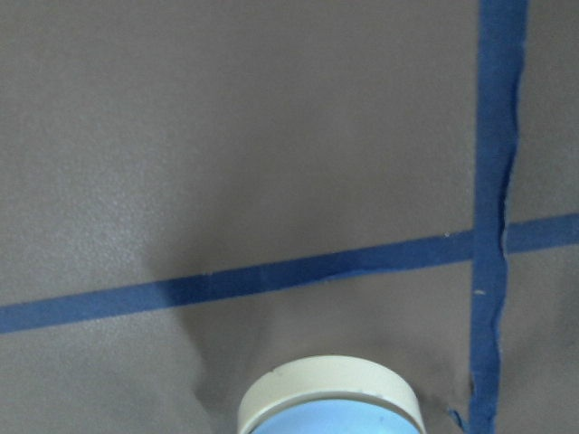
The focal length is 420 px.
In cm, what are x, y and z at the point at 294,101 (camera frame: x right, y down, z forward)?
(0.1, -2.9, 10.5)

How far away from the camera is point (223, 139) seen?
4.30 inches

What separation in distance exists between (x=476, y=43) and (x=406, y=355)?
0.101m

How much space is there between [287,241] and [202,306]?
3.7cm

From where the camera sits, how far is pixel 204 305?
0.444 ft

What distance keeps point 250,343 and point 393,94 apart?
0.301 feet

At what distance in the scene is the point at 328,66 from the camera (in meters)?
0.100

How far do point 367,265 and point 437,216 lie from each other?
25mm

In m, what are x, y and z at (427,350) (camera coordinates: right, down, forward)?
(0.048, 0.045, 0.145)

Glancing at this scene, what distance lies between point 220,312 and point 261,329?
15mm

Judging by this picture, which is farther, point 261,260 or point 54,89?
point 261,260

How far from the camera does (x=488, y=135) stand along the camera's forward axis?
11.0 centimetres

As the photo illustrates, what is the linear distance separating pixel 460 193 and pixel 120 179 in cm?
9.4

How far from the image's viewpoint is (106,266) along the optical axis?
12.8 cm

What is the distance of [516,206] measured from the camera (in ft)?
0.393

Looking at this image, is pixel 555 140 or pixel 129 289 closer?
pixel 555 140

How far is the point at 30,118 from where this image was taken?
106mm

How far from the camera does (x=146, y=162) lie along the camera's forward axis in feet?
0.367

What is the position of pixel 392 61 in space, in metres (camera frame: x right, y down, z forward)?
(0.024, -0.038, 0.100)

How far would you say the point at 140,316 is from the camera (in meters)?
0.137

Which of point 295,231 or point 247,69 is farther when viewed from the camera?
point 295,231
